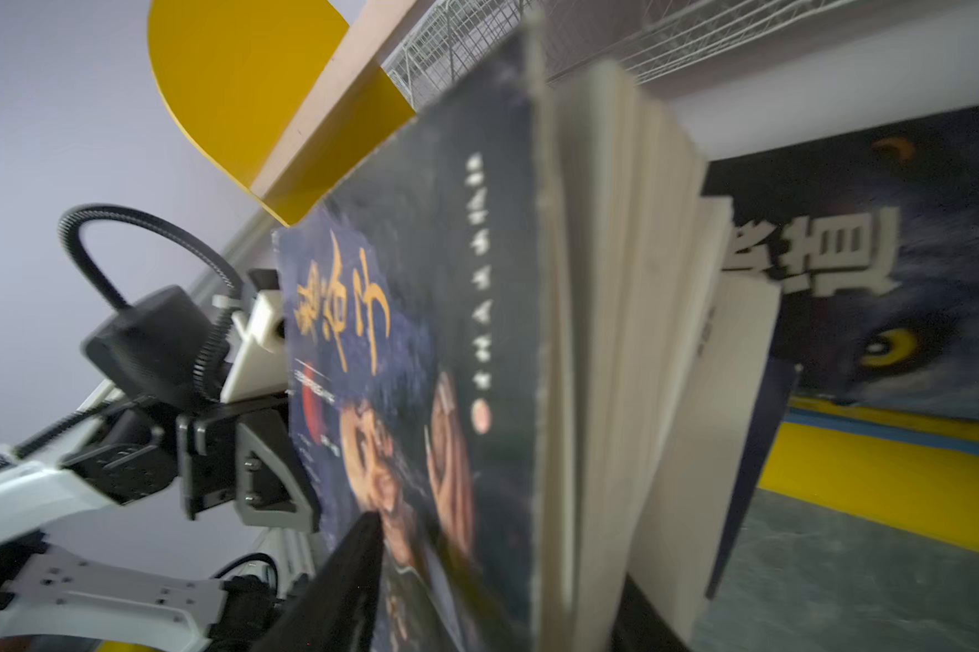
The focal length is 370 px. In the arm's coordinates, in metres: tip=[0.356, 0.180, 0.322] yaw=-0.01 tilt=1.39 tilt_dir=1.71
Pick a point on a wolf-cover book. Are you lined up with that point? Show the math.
Wolf-cover book: at (881, 288)
Going straight down, the gripper lands at: (465, 532)
Offset right in the image ≈ 0.150 m
Offset up in the image ≈ 0.099 m
Image right, in the arm's axes = (cos(yaw), sin(yaw)) = (cos(-0.01), sin(-0.01)) = (1.000, -0.010)
Image up, in the arm's axes = (-sin(yaw), cos(yaw)) = (0.010, 1.000)
Move = offset right · image right + offset up · image up = 0.150 · (1.000, -0.010) + 0.099 · (0.010, 1.000) = (0.151, 0.098) m
Goal = tip + move = (0.356, 0.180) + (0.151, 0.098) = (0.507, 0.278) m
Length of the move = √(0.151² + 0.098²) = 0.180 m
Lined up (within 0.02 m)? 0.180 ≥ 0.02, so no
